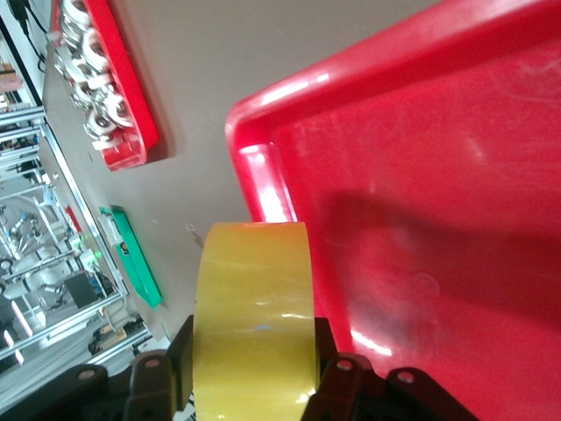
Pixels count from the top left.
Q: How do the spot at [383, 64] and the spot at [249, 75] compare, which is closer to the camera?
A: The spot at [383, 64] is closer to the camera.
Q: How do the spot at [268, 44] and the spot at [90, 176] compare, which is closer to the camera?
A: The spot at [268, 44] is closer to the camera.
Q: How do the spot at [310, 109] and the spot at [159, 329] compare, which is closer to the camera?
A: The spot at [310, 109] is closer to the camera.
Q: Tell me the distance from the viewpoint to the spot at [330, 117].
A: Roughly 21.1 centimeters from the viewpoint.
